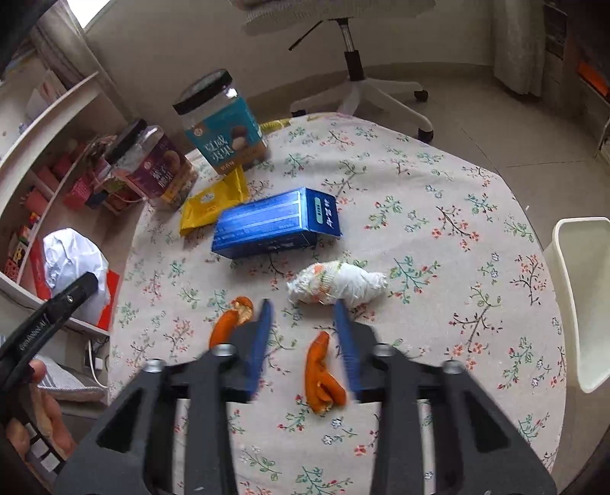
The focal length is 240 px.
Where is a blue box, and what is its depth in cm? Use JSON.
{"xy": [276, 224], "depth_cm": 23.0}
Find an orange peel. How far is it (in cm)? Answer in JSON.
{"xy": [321, 374], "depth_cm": 17.2}
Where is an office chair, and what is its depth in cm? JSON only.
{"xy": [354, 77], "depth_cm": 62.9}
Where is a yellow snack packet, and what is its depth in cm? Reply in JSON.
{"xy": [213, 200], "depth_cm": 31.5}
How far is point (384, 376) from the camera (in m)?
0.069
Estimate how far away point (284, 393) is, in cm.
18.4
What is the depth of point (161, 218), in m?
0.373
